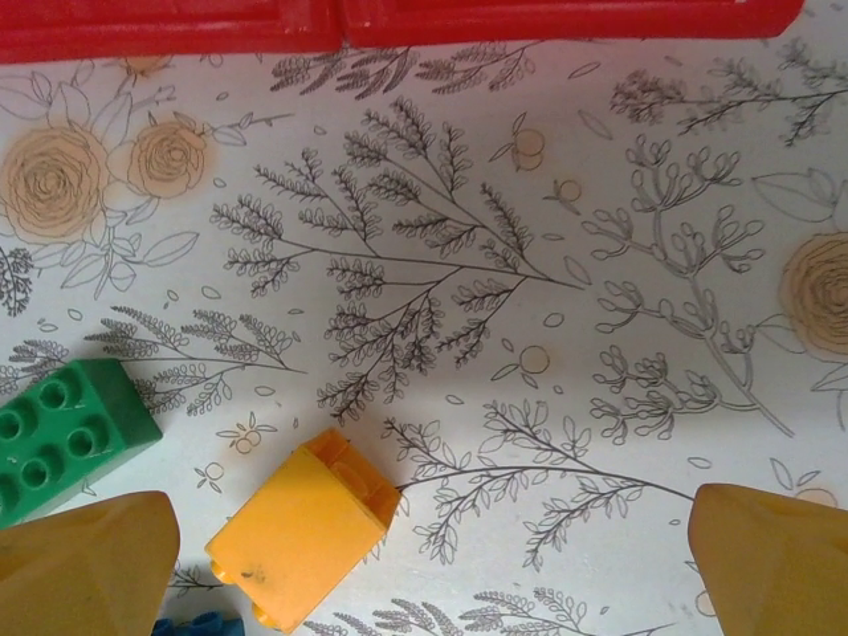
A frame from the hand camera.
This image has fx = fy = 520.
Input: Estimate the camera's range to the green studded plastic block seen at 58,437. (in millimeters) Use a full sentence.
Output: Measured from the camera, the green studded plastic block seen at 58,437 is 150 millimeters away.
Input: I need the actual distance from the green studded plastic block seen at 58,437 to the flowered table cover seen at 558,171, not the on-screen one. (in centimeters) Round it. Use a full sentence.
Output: The segment joining the green studded plastic block seen at 58,437 and the flowered table cover seen at 558,171 has a length of 17 centimeters.
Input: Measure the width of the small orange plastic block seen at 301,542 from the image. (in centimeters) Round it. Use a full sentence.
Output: The true width of the small orange plastic block seen at 301,542 is 3 centimeters.
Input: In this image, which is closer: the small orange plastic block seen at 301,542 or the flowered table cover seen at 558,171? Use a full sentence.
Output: Of the small orange plastic block seen at 301,542 and the flowered table cover seen at 558,171, the one in front from the camera's view is the small orange plastic block.
